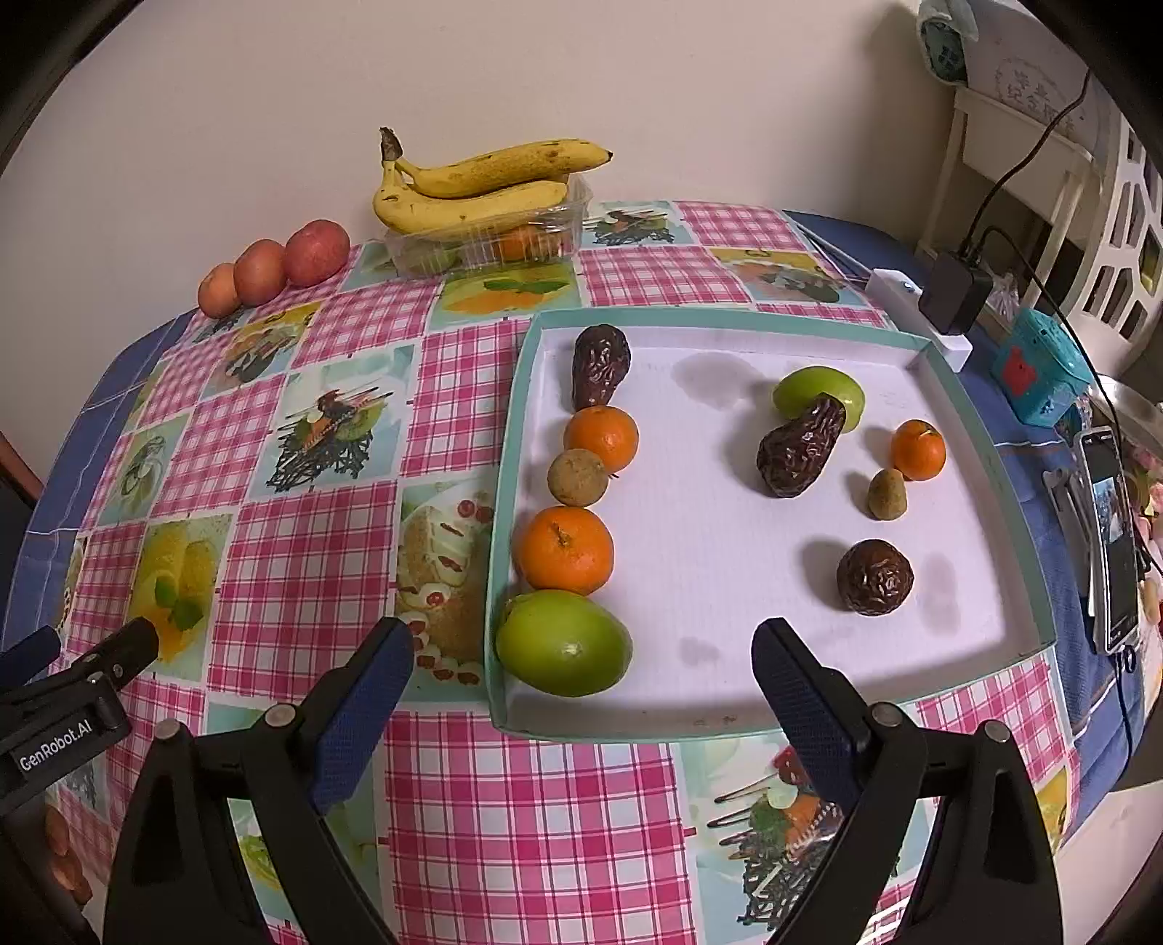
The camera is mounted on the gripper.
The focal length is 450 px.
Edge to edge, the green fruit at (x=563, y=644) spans 4.7cm.
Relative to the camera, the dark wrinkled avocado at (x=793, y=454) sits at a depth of 18.7cm.
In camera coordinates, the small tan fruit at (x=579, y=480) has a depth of 18.6cm.
